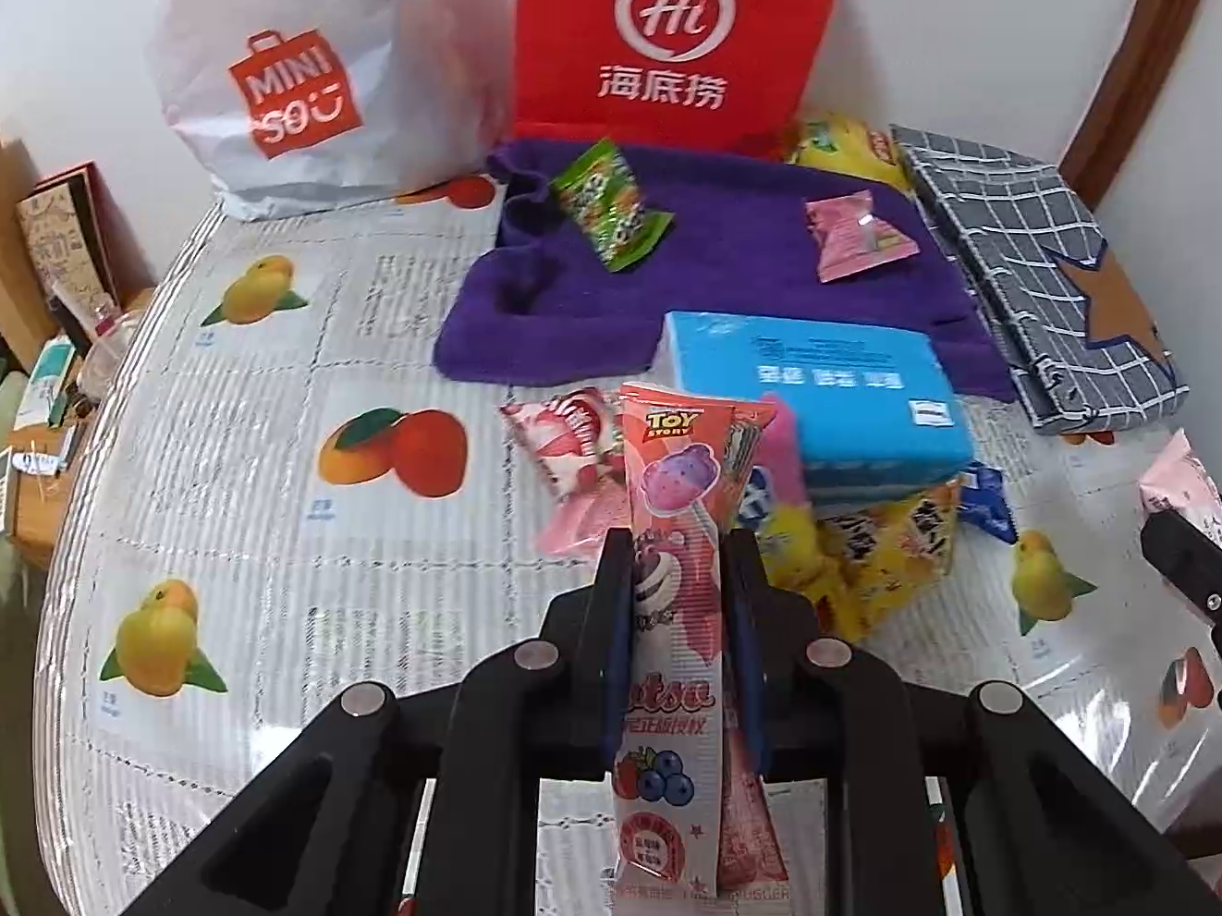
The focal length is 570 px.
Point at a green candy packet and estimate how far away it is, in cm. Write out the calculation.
Location: (609, 202)
Edge pixels: (582, 231), (638, 186)
Size in the image = sqrt((638 - 582)**2 + (231 - 186)**2) = 72 px
True size ~ 4.8 cm
Distance from the camera = focal length * true size / size in the image = 570 * 4.8 / 72 = 38.0 cm
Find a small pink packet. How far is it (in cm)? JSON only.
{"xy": [858, 237], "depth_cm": 39.2}
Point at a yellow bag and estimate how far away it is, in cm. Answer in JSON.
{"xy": [838, 142], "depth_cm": 47.7}
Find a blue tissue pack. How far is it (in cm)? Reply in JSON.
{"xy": [826, 397], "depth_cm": 26.1}
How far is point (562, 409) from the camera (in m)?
0.27
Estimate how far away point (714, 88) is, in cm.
38.9
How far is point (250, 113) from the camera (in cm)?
28.3
